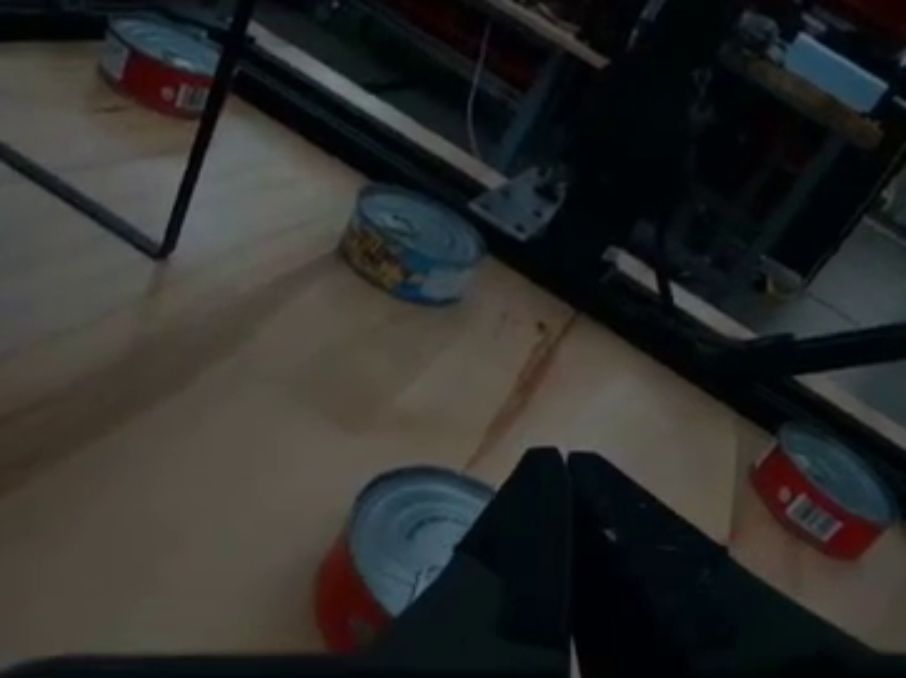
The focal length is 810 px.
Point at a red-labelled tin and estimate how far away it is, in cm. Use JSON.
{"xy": [158, 58], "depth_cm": 51.7}
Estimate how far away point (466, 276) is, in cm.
49.5
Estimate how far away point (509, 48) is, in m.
3.586
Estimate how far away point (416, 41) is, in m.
3.866
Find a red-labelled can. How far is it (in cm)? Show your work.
Position in the image: (822, 491)
Edge pixels: (777, 448), (872, 543)
Apparent size = sqrt((872 - 777)^2 + (543 - 448)^2) = 134 px
Real size: about 7.6 cm
Distance from the camera = focal length * real size / apparent size = 810 * 7.6 / 134 = 45.9 cm
